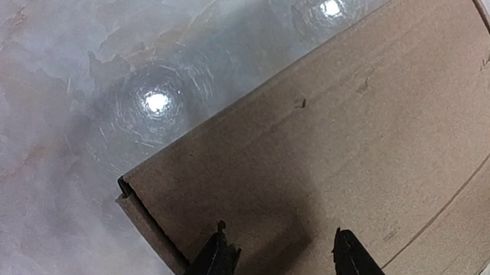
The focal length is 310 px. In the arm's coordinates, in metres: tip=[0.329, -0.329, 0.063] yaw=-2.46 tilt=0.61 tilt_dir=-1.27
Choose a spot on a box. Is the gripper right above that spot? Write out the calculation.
Box: at (397, 137)
Where the gripper would land: (279, 240)
Gap right in the image ≈ 0.048 m
Gap up in the image ≈ 0.033 m
Image right, in the arm's axes = (cos(yaw), sin(yaw)) = (cos(-2.46), sin(-2.46)) = (-0.777, -0.630)
Image up, in the arm's axes = (-sin(yaw), cos(yaw)) = (0.630, -0.777)
Move = gap right × image right + gap up × image up = 0.048 × (-0.777, -0.630) + 0.033 × (0.630, -0.777) = (-0.017, -0.056) m
Target = tip + move = (0.329, -0.329) + (-0.017, -0.056) = (0.312, -0.385) m
Distance to move = √((-0.017)² + (-0.056)²) = 0.059 m
Lined up (within 0.02 m)? 0.059 ≥ 0.02, so no
